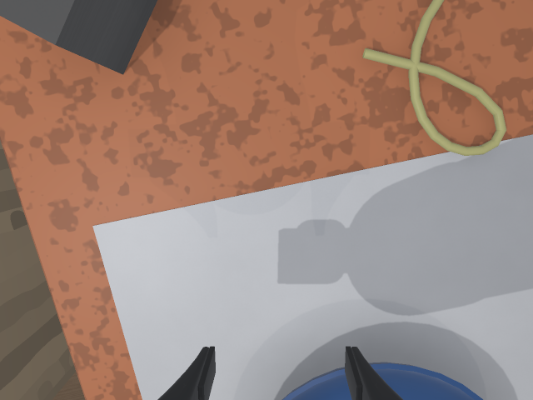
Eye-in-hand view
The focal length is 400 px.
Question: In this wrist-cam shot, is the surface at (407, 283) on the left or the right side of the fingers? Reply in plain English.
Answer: The answer is right.

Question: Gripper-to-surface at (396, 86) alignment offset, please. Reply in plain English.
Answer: Slide 2.6 inches right and 4.6 inches up.

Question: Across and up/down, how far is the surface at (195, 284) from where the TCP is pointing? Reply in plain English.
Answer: About 2.0 inches left and 0.1 inches up.

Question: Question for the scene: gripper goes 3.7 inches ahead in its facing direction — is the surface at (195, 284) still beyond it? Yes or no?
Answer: No.

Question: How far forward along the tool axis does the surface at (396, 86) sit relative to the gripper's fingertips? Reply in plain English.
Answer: 3.1 inches in the pointing direction.

